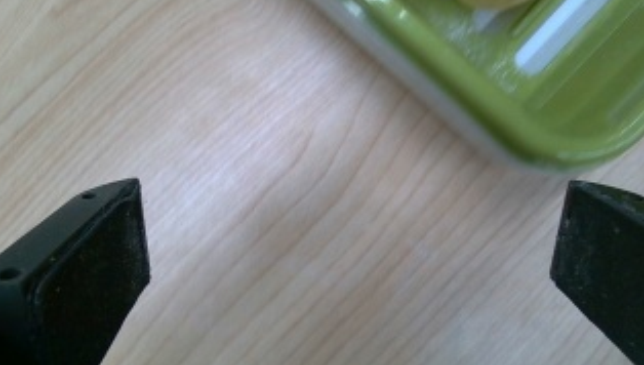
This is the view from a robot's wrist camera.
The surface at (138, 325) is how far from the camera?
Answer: The surface at (138, 325) sits about 15.2 cm away.
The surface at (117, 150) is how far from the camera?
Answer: The surface at (117, 150) sits about 15.2 cm away.
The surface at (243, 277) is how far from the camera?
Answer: The surface at (243, 277) sits about 15.0 cm away.
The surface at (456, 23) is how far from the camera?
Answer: The surface at (456, 23) sits about 13.7 cm away.
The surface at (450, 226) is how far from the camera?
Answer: The surface at (450, 226) sits about 14.6 cm away.
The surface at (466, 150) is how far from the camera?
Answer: The surface at (466, 150) sits about 14.6 cm away.
